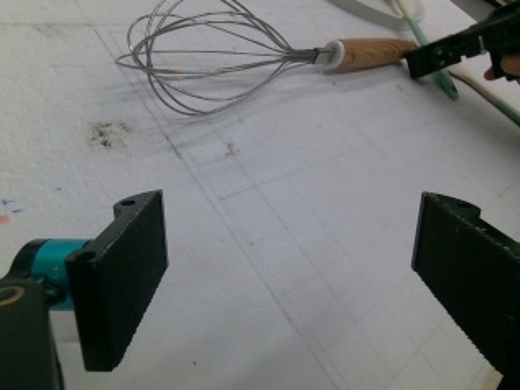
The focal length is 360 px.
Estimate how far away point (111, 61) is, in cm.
18.1
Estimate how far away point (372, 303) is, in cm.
15.4
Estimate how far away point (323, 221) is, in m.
0.172
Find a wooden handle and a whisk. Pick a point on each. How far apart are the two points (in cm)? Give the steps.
Wooden handle: at (362, 53), depth ~ 27.1 cm
Whisk: at (204, 65), depth ~ 21.1 cm
Offset in the image plane ~ 11.6 cm
Depth offset = 27.1 - 21.1 = 6.0 cm
Total distance = sqrt(offset in the image plane**2 + depth offset**2) = sqrt(11.6**2 + 6.0**2) = 13.1 cm
